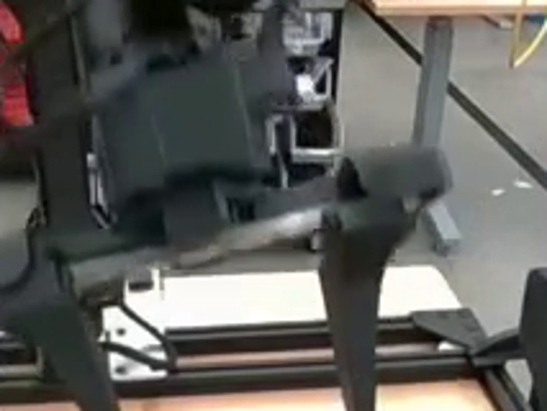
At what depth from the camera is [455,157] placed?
367.0 cm

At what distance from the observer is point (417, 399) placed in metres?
0.77

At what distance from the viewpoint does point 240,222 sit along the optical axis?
29.6 cm

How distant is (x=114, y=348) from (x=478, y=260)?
231.9 cm

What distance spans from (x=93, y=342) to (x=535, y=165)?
352.9 centimetres

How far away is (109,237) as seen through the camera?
29.2cm

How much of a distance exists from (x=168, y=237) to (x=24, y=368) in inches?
19.73

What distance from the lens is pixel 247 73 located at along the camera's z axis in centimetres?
27.2

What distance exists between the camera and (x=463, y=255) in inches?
116.49

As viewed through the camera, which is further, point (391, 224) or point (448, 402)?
point (448, 402)

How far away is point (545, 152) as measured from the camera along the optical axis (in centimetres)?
373.3

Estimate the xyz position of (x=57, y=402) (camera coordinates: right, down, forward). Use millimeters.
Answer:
(-195, 175, 727)

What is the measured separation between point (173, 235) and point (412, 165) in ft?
0.29

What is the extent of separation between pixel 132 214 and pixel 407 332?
1.945ft

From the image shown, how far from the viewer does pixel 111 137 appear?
0.902 ft

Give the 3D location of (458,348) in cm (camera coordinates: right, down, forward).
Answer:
(16.9, 13.3, 81.2)

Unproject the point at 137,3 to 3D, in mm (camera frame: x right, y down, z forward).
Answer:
(-48, -71, 282)

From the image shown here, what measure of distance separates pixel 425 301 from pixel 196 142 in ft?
2.18

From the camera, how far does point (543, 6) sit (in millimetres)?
2555
